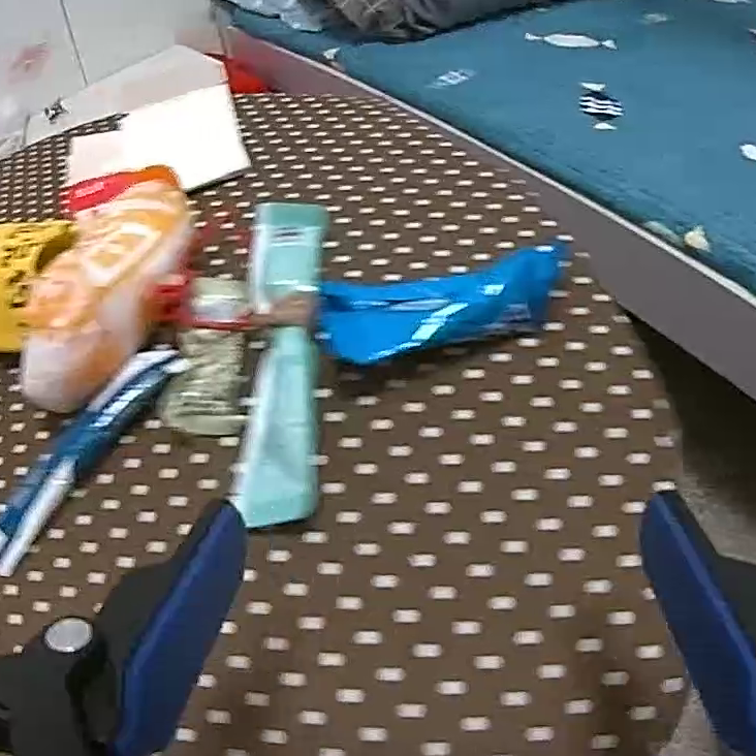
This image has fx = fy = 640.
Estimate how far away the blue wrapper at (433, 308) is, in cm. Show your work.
Real size ≈ 8.4 cm
Edge pixels: (317, 329), (555, 286)
Size in pixels = √((555 - 317)² + (329 - 286)²) = 242 px
Depth = focal length × real size / size in pixels = 640 × 8.4 / 242 = 22.2 cm
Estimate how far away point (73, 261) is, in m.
0.197
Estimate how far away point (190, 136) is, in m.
0.317
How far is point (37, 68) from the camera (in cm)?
120.6
